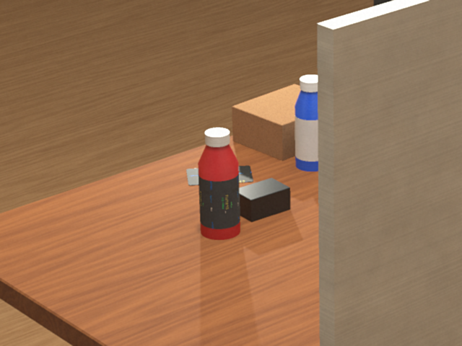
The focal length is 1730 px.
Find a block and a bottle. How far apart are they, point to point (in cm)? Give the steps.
Block: pixel (263, 200), depth ≈ 216.7 cm
Bottle: pixel (219, 187), depth ≈ 209.5 cm
Difference across the image ≈ 5.8 cm
Depth difference = 216.7 - 209.5 = 7.2 cm
Total distance = √(difference across the image² + depth difference²) = √(5.8² + 7.2²) = 9.2 cm
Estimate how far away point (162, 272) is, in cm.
204.6
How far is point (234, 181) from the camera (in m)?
2.10
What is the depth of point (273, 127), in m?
2.33
